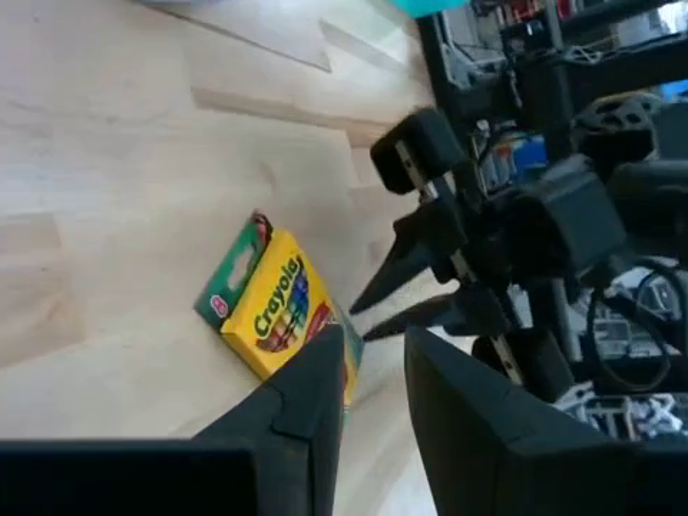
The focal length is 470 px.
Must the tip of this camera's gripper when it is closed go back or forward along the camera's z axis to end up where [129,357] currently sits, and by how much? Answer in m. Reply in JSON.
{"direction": "forward", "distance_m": 0.057}

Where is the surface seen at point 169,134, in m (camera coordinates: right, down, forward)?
(-0.076, -0.054, 0.202)

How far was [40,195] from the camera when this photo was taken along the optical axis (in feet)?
0.487

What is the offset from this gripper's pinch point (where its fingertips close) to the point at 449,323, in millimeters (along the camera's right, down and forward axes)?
(52, 17, 154)

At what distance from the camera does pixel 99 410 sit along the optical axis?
154 mm

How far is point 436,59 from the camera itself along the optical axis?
1.906 ft

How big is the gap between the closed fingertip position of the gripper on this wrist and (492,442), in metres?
0.050

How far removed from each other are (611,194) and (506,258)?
0.249 feet

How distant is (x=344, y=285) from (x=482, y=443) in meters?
0.251

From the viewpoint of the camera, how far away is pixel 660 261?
27.0cm

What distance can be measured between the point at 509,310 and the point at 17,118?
0.253 m

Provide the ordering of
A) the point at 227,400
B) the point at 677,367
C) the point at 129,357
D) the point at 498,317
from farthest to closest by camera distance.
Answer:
the point at 677,367, the point at 498,317, the point at 227,400, the point at 129,357

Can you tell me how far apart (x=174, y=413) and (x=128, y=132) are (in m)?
0.113

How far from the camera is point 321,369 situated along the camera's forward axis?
0.263ft

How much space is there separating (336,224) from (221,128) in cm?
11.2

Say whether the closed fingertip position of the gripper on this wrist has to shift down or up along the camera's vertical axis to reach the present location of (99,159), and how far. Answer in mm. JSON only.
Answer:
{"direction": "up", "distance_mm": 56}

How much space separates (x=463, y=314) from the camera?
265 mm

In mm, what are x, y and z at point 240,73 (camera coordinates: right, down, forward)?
(-57, -101, 253)

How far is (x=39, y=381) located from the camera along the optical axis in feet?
0.455

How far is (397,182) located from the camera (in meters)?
0.306

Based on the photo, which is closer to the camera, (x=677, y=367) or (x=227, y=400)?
(x=227, y=400)

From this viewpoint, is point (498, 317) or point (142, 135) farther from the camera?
point (498, 317)

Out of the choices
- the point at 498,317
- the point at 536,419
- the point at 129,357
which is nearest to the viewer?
the point at 536,419

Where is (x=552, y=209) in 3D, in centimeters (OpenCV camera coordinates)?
(10.5, -2.4, 23.5)

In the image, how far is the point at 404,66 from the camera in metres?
0.510

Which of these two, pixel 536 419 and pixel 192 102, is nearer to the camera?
pixel 536 419

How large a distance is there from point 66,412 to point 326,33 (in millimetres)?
315
